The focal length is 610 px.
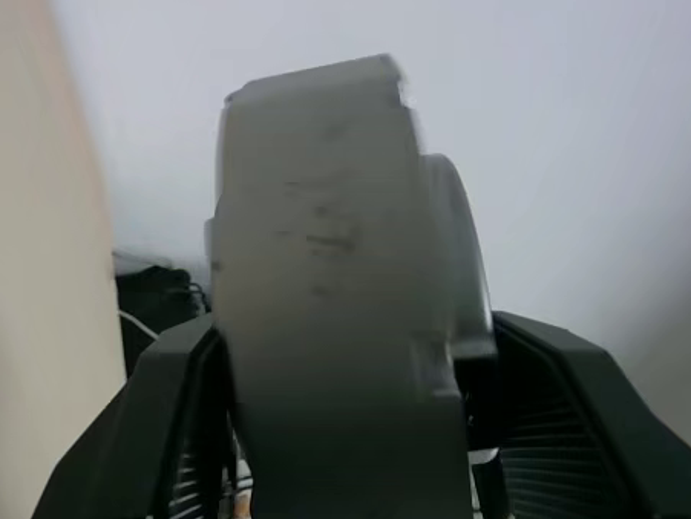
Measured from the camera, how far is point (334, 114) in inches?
3.93

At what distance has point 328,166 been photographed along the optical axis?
3.69 inches

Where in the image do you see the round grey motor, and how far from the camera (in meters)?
(337, 374), 0.080 meters

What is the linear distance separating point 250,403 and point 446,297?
3.0 centimetres

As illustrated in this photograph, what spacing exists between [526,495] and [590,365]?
0.021 meters

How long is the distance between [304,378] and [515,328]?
0.101ft

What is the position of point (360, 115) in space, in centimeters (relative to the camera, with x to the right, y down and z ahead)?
(0.2, -2.3, 9.9)

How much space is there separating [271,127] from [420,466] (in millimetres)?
57

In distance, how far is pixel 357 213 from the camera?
8.8 cm

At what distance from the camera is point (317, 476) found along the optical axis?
0.082 metres

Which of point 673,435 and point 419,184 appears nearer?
point 673,435

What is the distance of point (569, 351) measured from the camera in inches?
3.04

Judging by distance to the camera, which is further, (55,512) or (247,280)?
(247,280)

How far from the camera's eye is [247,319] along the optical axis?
0.082 m

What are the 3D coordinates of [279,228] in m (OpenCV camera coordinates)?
(-0.010, -0.004, 0.088)

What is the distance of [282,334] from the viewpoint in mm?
81

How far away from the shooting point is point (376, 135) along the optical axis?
0.096 meters
